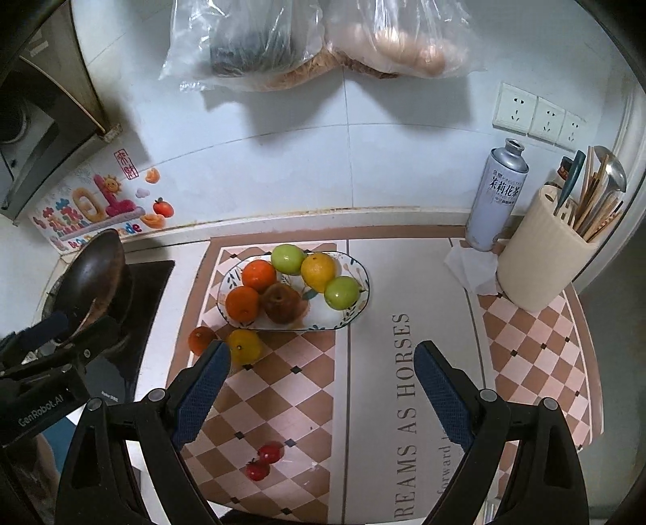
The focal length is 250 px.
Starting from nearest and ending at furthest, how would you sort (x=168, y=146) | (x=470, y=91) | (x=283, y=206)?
1. (x=470, y=91)
2. (x=168, y=146)
3. (x=283, y=206)

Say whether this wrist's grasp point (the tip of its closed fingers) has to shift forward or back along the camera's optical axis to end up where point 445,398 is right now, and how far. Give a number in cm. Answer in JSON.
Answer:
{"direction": "back", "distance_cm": 5.3}

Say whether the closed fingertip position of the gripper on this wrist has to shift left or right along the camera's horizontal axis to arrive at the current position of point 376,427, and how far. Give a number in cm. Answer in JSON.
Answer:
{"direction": "right", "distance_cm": 7.8}

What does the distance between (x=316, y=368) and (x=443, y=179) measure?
42.4 cm

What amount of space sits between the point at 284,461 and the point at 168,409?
0.329 m

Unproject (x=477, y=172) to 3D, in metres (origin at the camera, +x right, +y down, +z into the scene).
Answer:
(0.312, -0.205, 0.406)

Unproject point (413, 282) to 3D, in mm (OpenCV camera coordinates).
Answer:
(168, 16, 447)

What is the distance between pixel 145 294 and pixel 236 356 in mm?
342

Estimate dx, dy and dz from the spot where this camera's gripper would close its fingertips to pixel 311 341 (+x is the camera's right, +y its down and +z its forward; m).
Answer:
(-0.020, 0.074, 0.277)

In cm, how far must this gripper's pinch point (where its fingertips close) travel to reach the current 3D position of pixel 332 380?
26.8

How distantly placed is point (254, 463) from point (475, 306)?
1.505ft

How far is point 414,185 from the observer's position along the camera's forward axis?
45.4cm

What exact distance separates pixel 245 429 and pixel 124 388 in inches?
11.94

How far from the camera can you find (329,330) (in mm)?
412

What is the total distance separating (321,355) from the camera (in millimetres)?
391

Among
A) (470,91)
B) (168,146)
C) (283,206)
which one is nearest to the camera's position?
(470,91)

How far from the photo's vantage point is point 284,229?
1.810 ft

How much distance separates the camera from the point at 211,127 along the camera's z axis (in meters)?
0.350

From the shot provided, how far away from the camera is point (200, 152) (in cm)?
39.2

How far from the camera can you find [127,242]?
0.581 metres

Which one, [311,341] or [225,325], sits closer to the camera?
[311,341]

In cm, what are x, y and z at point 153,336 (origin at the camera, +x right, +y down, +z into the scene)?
(-36.6, 13.4, 43.8)

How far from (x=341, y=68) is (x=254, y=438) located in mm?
574

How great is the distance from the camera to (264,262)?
0.445m

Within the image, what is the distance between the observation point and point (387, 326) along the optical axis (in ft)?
1.328

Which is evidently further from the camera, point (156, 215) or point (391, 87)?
point (156, 215)
